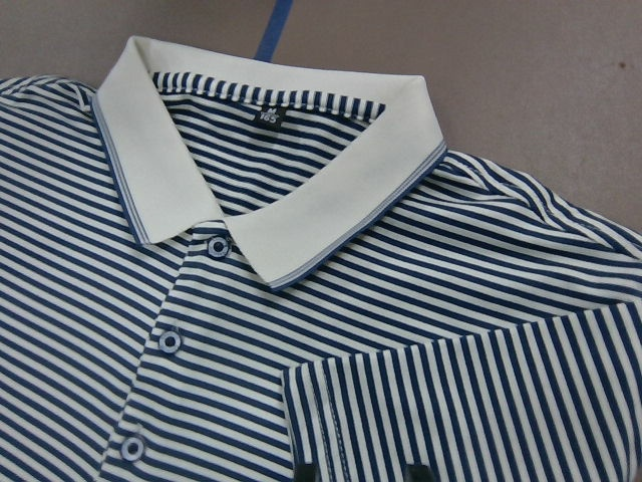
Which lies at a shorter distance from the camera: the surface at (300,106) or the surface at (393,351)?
The surface at (393,351)
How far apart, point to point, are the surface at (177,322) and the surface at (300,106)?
0.126 metres
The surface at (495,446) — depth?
0.193 metres
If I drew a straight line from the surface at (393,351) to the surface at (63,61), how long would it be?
0.257 metres
